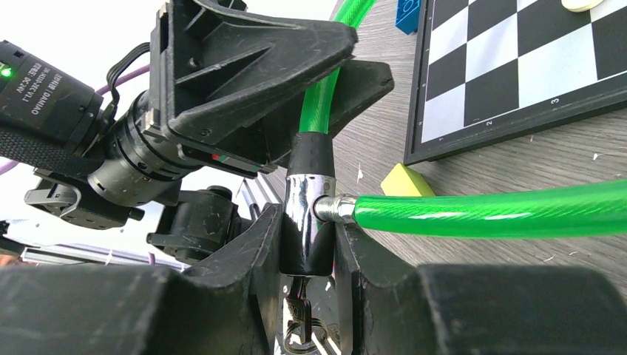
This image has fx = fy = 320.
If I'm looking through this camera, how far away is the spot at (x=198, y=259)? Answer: approx. 35.1 cm
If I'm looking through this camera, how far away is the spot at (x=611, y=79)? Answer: approx. 14.5 cm
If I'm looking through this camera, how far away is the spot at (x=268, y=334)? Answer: approx. 9.5 cm
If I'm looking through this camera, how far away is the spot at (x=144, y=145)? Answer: approx. 18.8 cm
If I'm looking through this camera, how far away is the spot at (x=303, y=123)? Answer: approx. 13.7 cm
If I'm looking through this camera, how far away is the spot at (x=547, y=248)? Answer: approx. 16.3 cm
